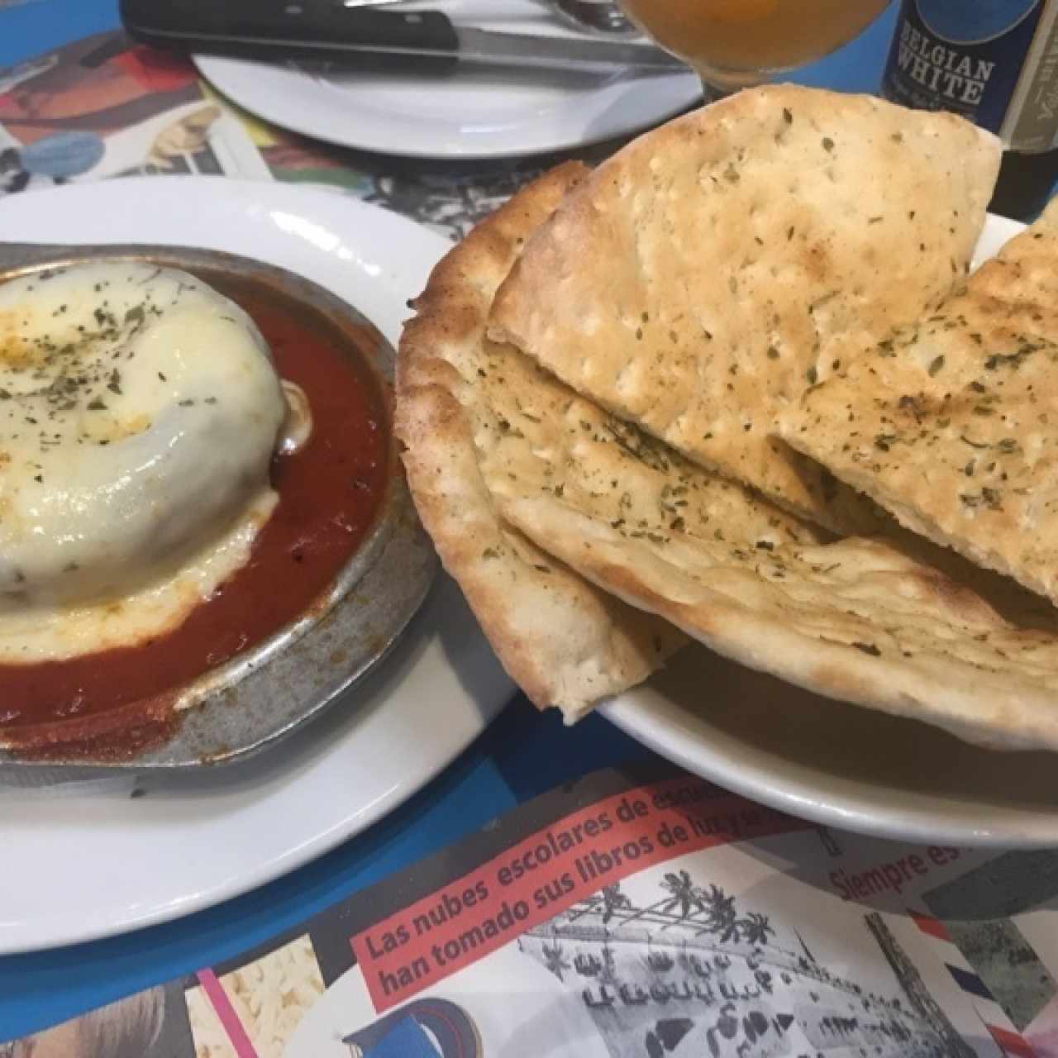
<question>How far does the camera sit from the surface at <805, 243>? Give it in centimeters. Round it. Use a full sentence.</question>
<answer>The distance between the lens and the surface at <805, 243> is 46 cm.</answer>
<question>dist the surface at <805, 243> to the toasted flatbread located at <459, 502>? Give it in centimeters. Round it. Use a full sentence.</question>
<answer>In the real scene, the surface at <805, 243> and the toasted flatbread located at <459, 502> are separated by 14 cm, point to point.</answer>
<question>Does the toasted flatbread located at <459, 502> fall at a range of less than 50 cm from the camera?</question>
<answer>yes</answer>
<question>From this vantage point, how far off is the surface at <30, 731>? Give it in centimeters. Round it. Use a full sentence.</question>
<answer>Relative to the camera, the surface at <30, 731> sits at a depth of 43 cm.</answer>
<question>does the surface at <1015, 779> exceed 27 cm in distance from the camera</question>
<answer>yes</answer>
